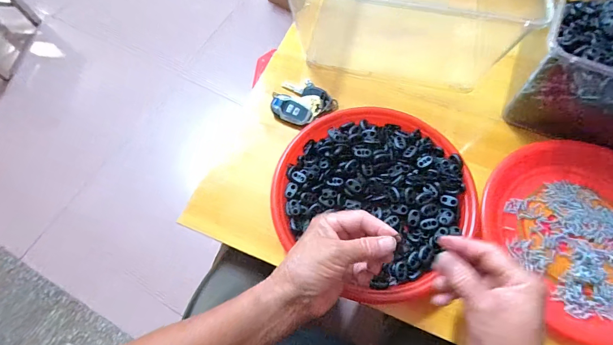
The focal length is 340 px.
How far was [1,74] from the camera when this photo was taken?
121.7 centimetres

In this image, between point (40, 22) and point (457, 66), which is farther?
point (40, 22)

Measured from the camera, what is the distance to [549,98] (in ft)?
1.35

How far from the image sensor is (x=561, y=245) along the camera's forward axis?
391 millimetres

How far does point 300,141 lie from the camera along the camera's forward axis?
0.43 metres

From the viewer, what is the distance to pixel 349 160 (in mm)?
409

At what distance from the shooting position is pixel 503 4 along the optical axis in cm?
52.0

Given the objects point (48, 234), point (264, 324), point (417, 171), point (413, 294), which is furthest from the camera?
point (48, 234)

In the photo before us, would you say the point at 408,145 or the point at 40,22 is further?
the point at 40,22

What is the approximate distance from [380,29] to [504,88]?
0.701 ft

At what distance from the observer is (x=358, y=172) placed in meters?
0.41

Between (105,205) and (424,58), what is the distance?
3.240ft

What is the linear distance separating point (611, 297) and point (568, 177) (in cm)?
14.4

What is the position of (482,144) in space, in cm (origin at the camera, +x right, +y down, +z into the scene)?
(26.2, -4.2, 50.1)

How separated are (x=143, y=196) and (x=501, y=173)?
1069 mm

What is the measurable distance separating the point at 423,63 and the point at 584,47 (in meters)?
0.20

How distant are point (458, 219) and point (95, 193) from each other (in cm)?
105.3

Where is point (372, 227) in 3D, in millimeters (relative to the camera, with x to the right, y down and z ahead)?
(61, 51, 310)

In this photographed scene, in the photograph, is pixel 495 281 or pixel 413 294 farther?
pixel 413 294

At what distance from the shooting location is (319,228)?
0.31 m

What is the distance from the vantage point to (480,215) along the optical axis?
39.0 cm

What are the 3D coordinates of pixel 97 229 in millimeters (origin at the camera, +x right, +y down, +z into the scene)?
(-618, 170, 995)

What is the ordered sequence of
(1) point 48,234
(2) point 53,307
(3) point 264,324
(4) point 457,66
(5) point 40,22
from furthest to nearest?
(5) point 40,22
(1) point 48,234
(2) point 53,307
(4) point 457,66
(3) point 264,324
